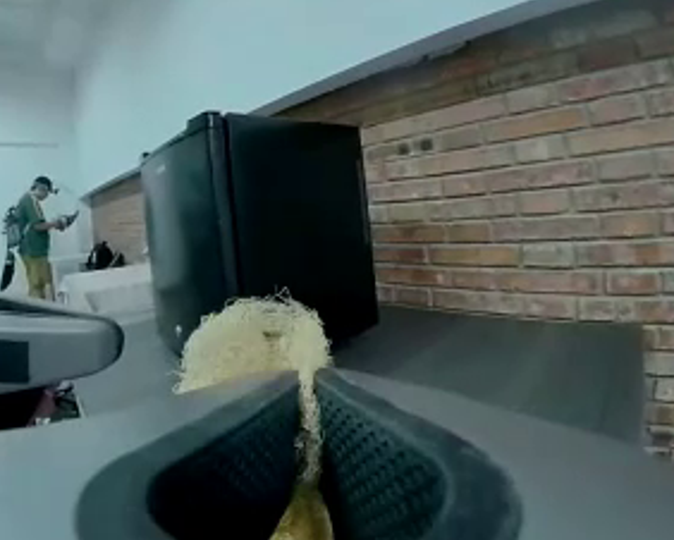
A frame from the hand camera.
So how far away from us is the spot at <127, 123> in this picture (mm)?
2039 millimeters
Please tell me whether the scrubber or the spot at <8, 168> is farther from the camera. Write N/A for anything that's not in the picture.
The spot at <8, 168>
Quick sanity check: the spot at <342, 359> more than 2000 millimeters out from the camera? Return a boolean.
False
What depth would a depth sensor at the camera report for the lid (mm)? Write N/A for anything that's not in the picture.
N/A
